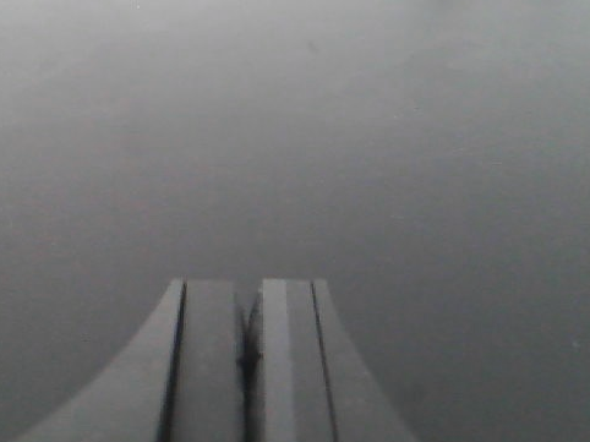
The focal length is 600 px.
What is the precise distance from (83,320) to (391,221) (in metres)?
0.171

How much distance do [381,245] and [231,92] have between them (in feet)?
0.683

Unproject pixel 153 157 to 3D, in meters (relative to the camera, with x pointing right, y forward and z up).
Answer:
(-0.096, 0.402, 0.043)

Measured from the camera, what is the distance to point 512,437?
24.1 cm

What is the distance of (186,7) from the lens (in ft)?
2.053

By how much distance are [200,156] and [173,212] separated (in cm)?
6.1

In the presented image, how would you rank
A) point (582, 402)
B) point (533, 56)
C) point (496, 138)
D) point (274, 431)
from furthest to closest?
point (533, 56) → point (496, 138) → point (582, 402) → point (274, 431)

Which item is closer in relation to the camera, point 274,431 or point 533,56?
point 274,431

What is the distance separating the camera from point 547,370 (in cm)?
26.6

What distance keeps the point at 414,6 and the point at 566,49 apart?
0.156 metres

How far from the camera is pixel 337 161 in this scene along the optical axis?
0.393 metres

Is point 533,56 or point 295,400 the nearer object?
point 295,400

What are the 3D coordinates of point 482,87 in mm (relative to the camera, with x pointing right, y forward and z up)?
(142, 463, 101)

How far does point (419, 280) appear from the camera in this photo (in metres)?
0.307

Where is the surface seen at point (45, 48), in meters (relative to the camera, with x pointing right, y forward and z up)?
(-0.237, 0.552, 0.164)

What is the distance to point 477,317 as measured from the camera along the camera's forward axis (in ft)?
0.947

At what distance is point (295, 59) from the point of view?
0.516 meters

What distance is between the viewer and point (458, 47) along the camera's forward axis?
1.707 ft

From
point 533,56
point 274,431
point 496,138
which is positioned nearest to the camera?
point 274,431

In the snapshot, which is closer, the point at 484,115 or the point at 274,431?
the point at 274,431

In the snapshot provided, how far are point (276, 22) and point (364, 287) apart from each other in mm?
364

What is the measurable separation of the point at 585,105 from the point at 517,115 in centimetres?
5.2

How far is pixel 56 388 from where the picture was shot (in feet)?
0.852
